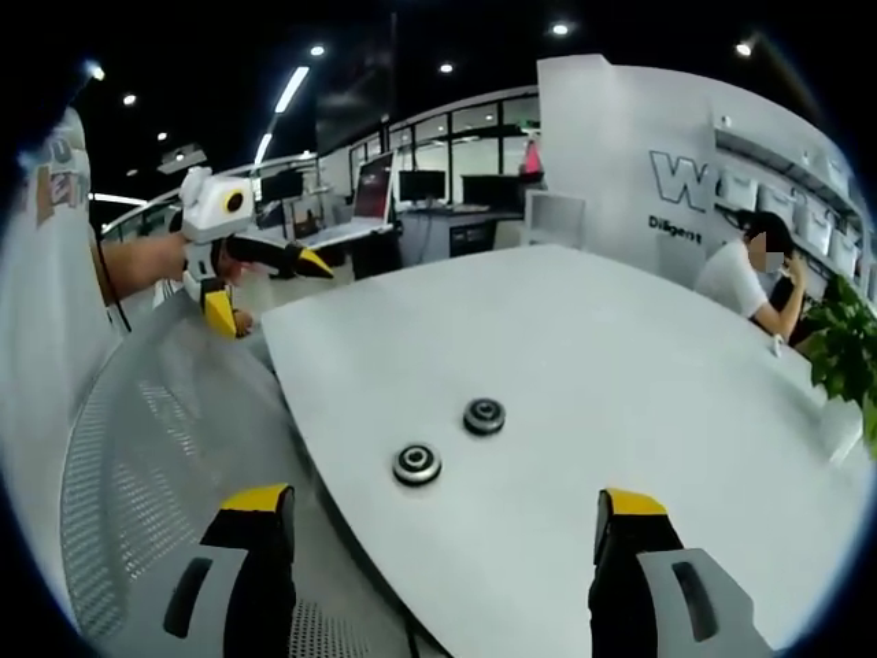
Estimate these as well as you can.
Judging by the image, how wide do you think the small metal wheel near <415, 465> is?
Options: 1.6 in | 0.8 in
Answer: 1.6 in
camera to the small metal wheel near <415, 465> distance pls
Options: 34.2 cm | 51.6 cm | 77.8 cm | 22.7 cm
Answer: 22.7 cm
